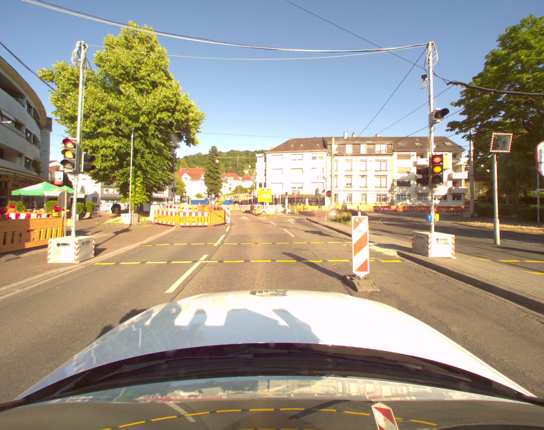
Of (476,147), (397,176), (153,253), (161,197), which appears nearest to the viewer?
(153,253)

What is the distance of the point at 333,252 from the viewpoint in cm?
721

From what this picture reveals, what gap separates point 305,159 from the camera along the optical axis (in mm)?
48060

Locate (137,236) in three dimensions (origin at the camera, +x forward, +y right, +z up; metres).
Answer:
(10.78, -6.31, -0.98)

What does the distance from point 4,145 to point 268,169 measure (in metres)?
38.2

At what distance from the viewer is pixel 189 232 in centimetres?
1265

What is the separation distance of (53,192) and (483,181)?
75127 mm

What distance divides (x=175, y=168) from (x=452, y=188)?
51.0 meters

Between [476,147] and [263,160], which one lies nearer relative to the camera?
[476,147]

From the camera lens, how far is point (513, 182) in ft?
78.3

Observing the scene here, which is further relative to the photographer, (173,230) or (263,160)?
(263,160)

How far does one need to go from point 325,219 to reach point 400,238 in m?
8.71

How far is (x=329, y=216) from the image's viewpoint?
21.6 meters

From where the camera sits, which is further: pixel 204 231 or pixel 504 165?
pixel 504 165

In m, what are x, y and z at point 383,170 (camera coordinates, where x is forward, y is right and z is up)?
(47.19, 22.54, 8.86)

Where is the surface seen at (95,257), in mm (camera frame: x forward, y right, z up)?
(6759, -5188, -1229)

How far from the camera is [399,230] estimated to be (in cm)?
1447

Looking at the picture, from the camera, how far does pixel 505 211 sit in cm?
2301

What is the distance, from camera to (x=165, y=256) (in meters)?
6.81

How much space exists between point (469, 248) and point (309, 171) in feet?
133

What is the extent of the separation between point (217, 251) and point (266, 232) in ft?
16.1

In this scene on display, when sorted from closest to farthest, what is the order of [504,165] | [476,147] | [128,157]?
[128,157] → [476,147] → [504,165]

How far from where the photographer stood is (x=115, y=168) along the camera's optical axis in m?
17.8
